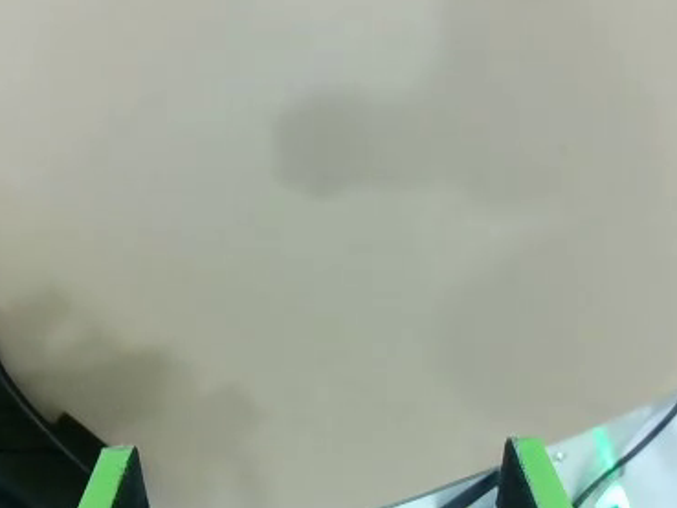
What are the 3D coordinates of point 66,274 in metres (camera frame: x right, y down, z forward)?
(-0.138, 0.010, 0.319)

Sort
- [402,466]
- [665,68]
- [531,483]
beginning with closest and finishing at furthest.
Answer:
[531,483], [665,68], [402,466]

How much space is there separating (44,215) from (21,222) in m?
0.015

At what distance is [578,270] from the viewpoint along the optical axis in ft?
0.981

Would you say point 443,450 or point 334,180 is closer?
point 334,180

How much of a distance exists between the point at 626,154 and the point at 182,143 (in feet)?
0.647

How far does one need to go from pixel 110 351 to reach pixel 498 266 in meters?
0.202

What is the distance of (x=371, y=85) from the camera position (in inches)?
10.69

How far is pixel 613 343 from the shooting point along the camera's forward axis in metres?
0.314

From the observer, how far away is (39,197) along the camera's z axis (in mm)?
303

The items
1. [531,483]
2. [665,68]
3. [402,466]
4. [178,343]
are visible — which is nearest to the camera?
[531,483]

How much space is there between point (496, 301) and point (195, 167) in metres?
0.152

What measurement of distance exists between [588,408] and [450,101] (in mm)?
179

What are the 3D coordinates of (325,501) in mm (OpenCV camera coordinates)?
(-7, 144, 369)

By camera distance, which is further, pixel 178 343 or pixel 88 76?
pixel 178 343

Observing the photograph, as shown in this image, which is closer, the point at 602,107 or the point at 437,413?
the point at 602,107

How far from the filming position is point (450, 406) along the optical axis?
336 millimetres

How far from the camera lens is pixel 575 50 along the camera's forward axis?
25.8 cm

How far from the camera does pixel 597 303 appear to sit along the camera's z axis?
30.6cm

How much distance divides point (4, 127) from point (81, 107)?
4.4 cm

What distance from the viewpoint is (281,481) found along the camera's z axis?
0.365 metres

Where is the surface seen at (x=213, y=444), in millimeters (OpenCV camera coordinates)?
(-69, 107, 358)

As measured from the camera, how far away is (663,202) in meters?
0.282
